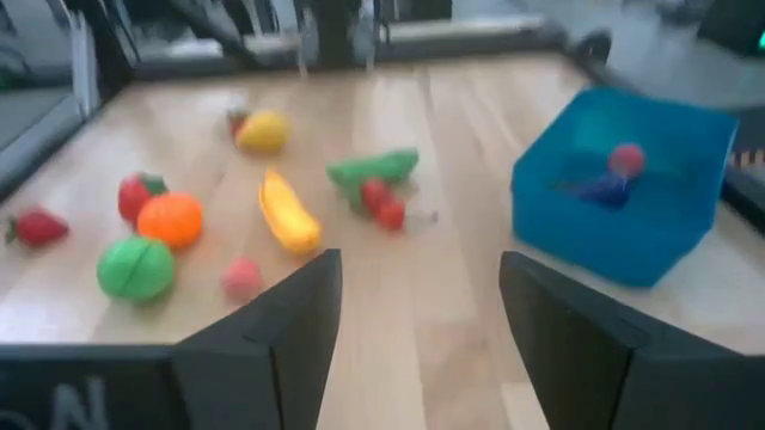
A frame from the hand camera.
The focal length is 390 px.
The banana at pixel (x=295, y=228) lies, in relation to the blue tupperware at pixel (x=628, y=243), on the left side of it in the image.
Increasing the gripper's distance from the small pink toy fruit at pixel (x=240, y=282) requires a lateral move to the right.
